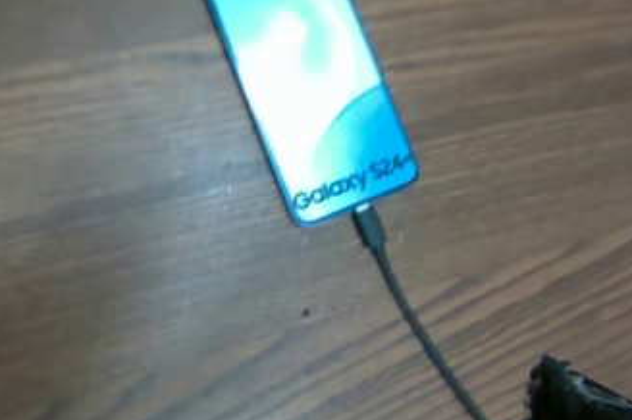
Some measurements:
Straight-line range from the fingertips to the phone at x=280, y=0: 10.9 inches.
